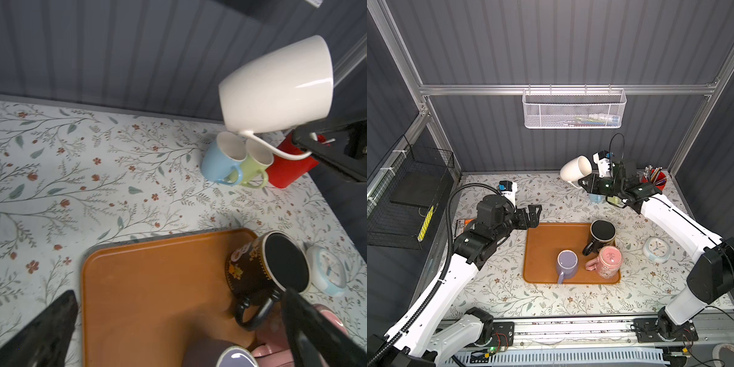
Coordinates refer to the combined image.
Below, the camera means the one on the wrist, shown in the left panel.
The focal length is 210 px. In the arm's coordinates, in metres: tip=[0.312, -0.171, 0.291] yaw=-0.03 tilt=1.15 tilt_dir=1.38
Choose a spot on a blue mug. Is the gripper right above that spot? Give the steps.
Blue mug: pixel (219, 162)
Going straight down, the gripper lands at: (110, 337)
Offset right in the picture ≈ 0.176 m
Offset up in the picture ≈ 0.305 m
Picture right, in the arm's axes = (cos(yaw), sin(yaw)) = (cos(-0.03), sin(-0.03)) = (1.000, -0.030)
Picture up, in the arm's axes = (-sin(yaw), cos(yaw)) = (0.030, 1.000)
Move = offset right × picture right + offset up × picture up = 0.176 × (1.000, -0.030) + 0.305 × (0.030, 1.000) = (0.185, 0.300) m
Goal = tip + move = (0.312, -0.171) + (0.185, 0.300) = (0.497, 0.129) m
Distance to move = √(0.185² + 0.300²) = 0.352 m
Lined up (within 0.02 m)? 0.352 ≥ 0.02, so no
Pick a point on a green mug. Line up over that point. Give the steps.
Green mug: pixel (257, 165)
Going straight down, the gripper lands at: (110, 337)
Offset right in the picture ≈ 0.270 m
Offset up in the picture ≈ 0.311 m
Picture right, in the arm's axes = (cos(yaw), sin(yaw)) = (cos(-0.03), sin(-0.03)) = (1.000, -0.030)
Picture up, in the arm's axes = (-sin(yaw), cos(yaw)) = (0.030, 1.000)
Move = offset right × picture right + offset up × picture up = 0.270 × (1.000, -0.030) + 0.311 × (0.030, 1.000) = (0.279, 0.303) m
Goal = tip + move = (0.312, -0.171) + (0.279, 0.303) = (0.591, 0.132) m
Distance to move = √(0.279² + 0.303²) = 0.412 m
Lined up already (within 0.02 m)? 0.412 ≥ 0.02, so no
